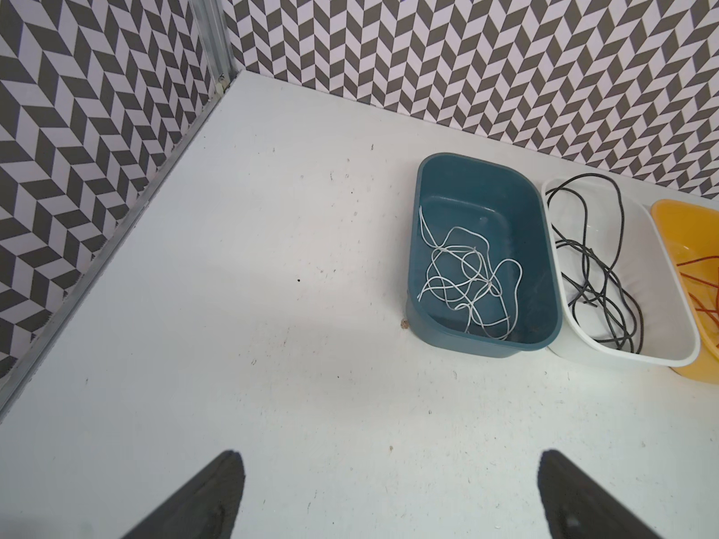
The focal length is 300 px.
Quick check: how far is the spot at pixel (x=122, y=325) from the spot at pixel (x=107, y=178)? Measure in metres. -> Around 0.177 metres.
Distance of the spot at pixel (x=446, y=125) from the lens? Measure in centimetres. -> It's about 58.4 centimetres away.
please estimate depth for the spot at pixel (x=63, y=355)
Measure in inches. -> I'd say 11.7 inches.
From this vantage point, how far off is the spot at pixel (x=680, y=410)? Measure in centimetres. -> It's roughly 32.5 centimetres from the lens.
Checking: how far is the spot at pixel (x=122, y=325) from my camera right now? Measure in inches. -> About 12.5 inches from the camera.
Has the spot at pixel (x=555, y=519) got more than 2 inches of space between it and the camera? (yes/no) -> yes
